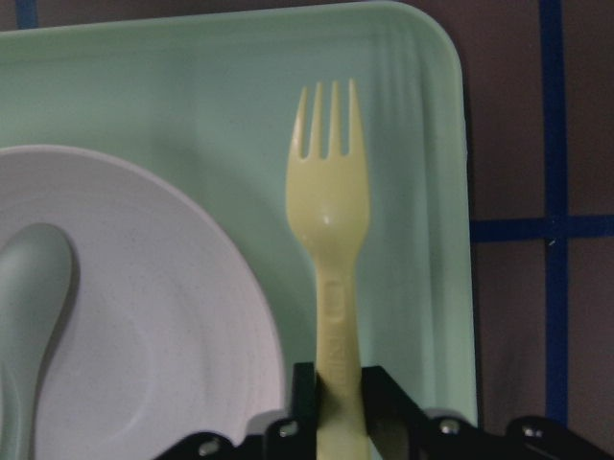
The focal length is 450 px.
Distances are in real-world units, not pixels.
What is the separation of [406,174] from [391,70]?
4.7 cm

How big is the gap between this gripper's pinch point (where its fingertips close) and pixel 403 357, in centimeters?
5.1

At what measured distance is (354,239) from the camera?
160 millimetres

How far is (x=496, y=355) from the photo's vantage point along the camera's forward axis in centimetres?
19.9

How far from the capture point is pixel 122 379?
0.667ft

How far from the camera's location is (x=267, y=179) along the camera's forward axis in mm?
202

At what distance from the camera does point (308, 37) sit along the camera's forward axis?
7.83 inches

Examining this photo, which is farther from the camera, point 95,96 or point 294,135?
point 95,96

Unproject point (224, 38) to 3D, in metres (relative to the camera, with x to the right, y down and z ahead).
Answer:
(-0.037, -0.087, 0.200)

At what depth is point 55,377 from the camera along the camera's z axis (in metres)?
0.203

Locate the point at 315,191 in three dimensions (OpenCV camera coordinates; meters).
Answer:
(0.003, -0.015, 0.166)

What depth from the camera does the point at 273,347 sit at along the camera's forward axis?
17.6 cm

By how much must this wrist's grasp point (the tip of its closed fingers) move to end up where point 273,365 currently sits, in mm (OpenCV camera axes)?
(-26, -4, 19)

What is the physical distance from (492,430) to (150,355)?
158mm

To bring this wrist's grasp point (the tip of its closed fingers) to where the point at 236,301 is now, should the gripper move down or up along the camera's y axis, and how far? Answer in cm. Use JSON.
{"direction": "up", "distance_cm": 2.8}

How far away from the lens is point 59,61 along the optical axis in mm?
204

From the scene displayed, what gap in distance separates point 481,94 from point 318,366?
5.44 inches

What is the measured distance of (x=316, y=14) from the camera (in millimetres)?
198

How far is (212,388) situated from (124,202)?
92mm

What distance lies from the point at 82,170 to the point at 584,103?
0.217m

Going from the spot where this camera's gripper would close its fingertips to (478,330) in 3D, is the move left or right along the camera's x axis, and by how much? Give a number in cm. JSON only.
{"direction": "right", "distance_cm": 6.4}

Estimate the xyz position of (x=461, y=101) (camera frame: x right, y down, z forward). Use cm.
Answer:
(6.7, -5.7, 19.4)
